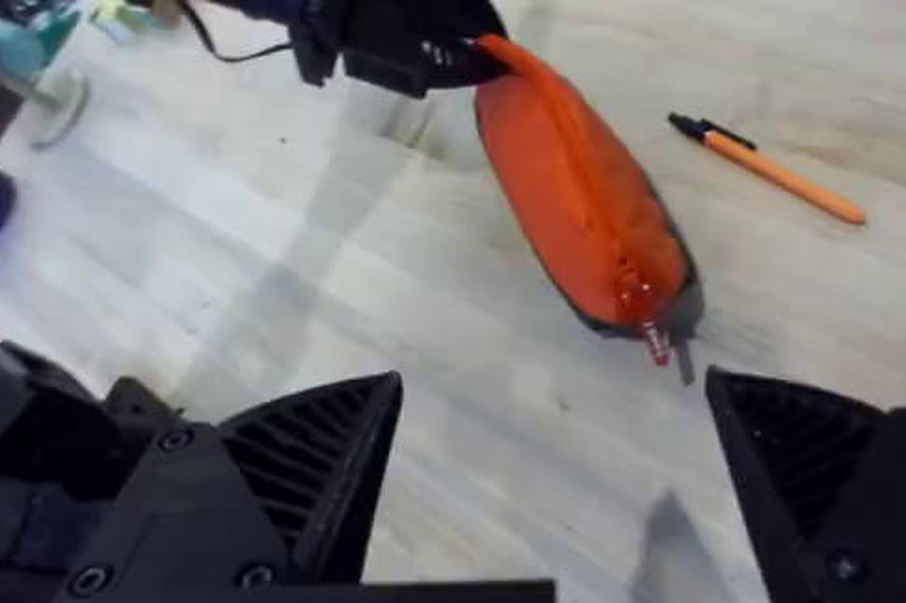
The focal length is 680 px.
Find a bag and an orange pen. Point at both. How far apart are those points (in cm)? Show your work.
Bag: at (598, 226), depth: about 36.4 cm
Orange pen: at (720, 140), depth: about 44.4 cm
Difference in the image plane: about 10.9 cm
Depth difference = 44.4 - 36.4 = 8.0 cm
Distance = sqrt(difference in the image plane^2 + depth difference^2) = sqrt(10.9^2 + 8.0^2) = 13.5 cm
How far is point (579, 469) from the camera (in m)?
0.422
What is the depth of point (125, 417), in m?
0.516
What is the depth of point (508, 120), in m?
0.427
